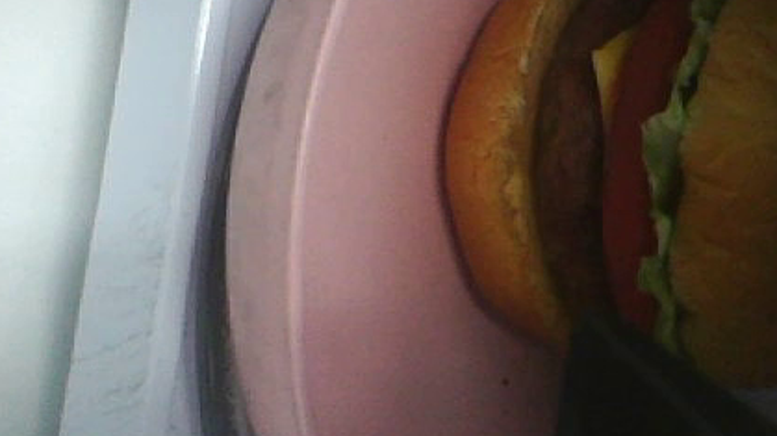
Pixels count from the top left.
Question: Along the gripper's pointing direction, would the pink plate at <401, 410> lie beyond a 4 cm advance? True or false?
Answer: true

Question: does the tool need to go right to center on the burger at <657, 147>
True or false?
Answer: true

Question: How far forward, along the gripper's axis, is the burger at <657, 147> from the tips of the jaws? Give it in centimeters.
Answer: 8.0 cm

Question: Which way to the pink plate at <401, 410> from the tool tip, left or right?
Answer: right

